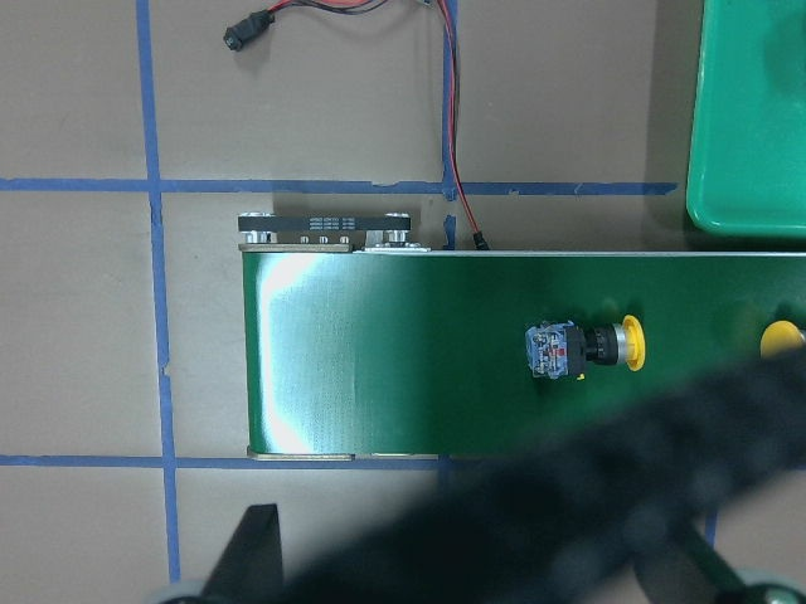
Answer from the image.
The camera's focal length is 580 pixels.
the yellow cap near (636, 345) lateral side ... right
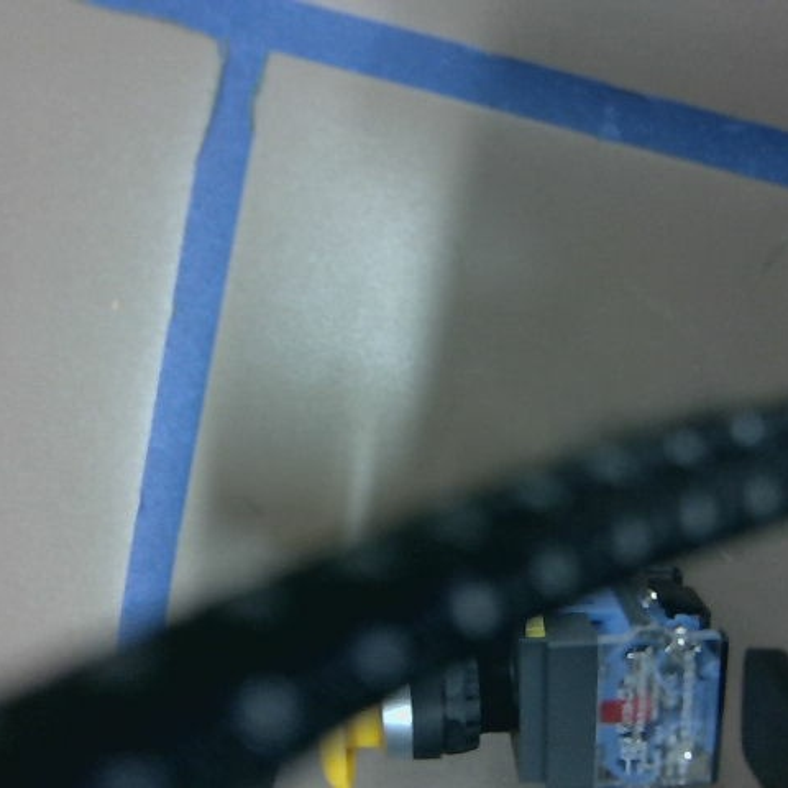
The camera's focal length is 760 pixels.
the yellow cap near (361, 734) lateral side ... left
